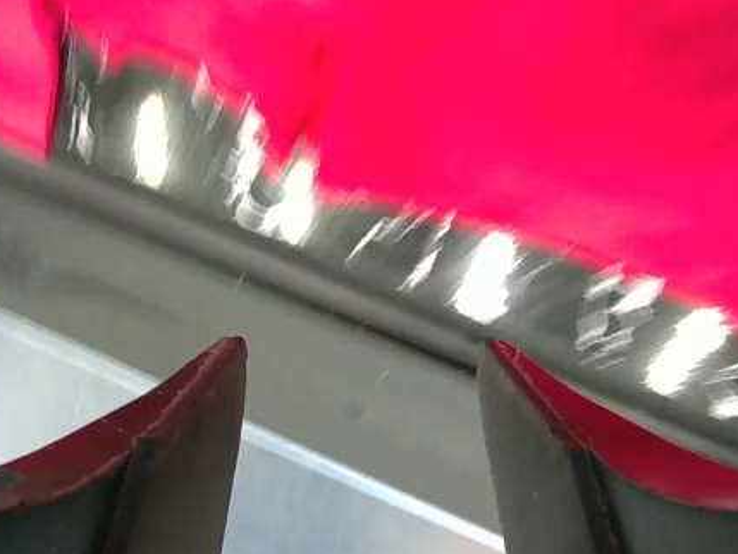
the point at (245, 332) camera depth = 34.7 centimeters
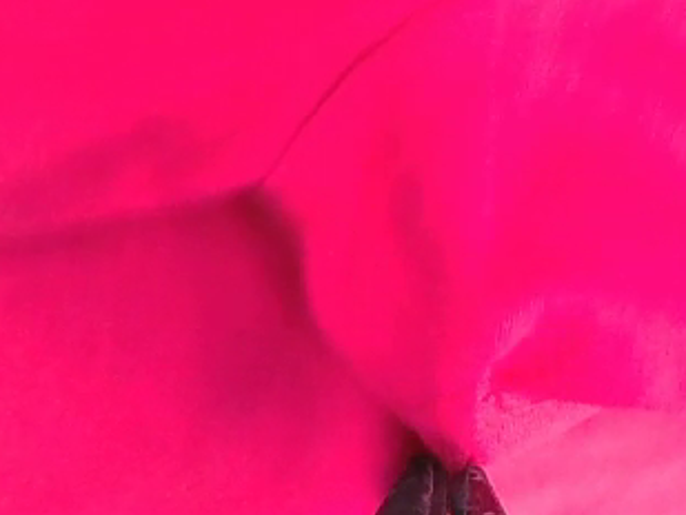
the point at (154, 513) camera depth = 13.3 centimeters
